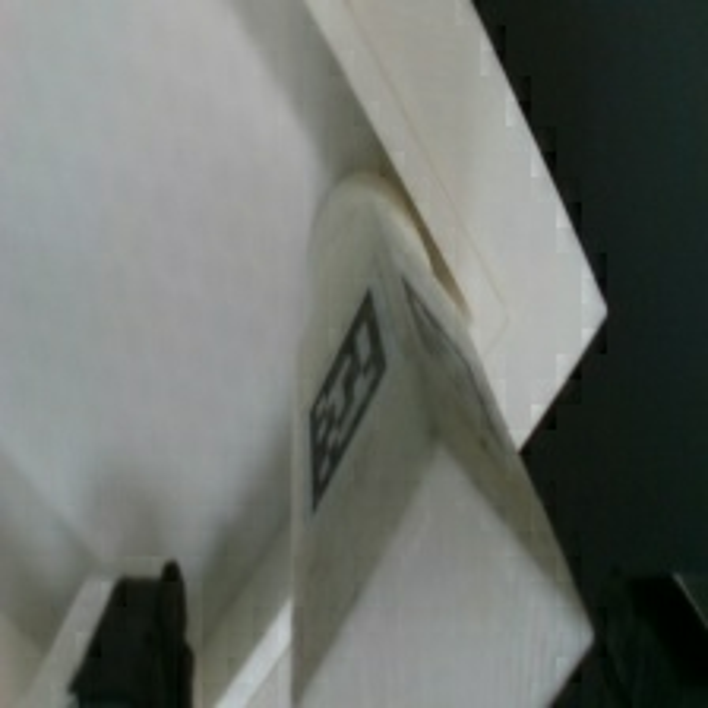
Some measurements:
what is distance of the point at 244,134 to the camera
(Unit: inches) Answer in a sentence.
In this image, the depth of the point at 244,134 is roughly 5.7 inches.
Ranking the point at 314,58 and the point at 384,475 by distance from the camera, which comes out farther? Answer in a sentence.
Measured from the camera, the farther of the point at 314,58 and the point at 384,475 is the point at 314,58.
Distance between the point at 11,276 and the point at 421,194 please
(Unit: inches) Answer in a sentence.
Going straight from the point at 11,276 to the point at 421,194 covers 4.8 inches.
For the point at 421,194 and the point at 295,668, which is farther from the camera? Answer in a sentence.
Between the point at 295,668 and the point at 421,194, the one that lies farther from the camera is the point at 421,194.
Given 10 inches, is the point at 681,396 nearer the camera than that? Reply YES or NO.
YES
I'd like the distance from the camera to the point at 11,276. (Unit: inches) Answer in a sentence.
The estimated depth of the point at 11,276 from the camera is 5.8 inches.
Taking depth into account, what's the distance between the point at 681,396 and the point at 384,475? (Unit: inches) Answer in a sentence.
The segment joining the point at 681,396 and the point at 384,475 has a length of 6.2 inches.
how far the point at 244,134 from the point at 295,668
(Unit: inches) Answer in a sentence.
Measured point to point, the point at 244,134 and the point at 295,668 are 3.8 inches apart.
